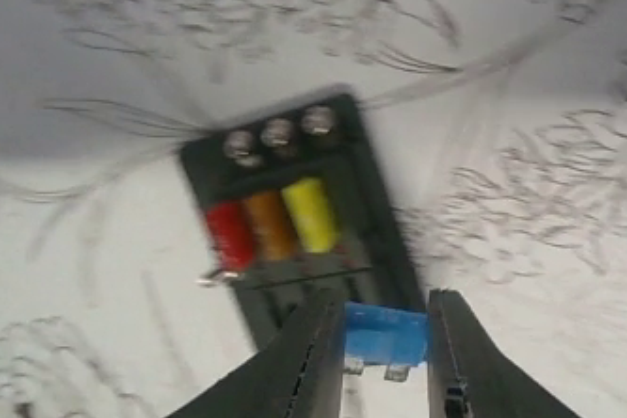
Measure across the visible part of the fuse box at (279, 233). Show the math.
Physical span ≈ 5.2 cm
Edges: (217, 254), (389, 197)
Span in pixels = √((389 − 217)² + (254 − 197)²) = 181 px
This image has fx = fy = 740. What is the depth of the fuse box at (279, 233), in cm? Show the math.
Distance = focal length × physical span ÷ span in pixels = 740 × 5.2 ÷ 181 = 21.3 cm
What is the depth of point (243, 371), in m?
0.099
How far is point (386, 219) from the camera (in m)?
0.216
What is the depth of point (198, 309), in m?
0.272
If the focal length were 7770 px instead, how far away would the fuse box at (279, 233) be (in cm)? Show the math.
Distance = focal length × physical span ÷ span in pixels = 7770 × 5.2 ÷ 181 = 223.2 cm
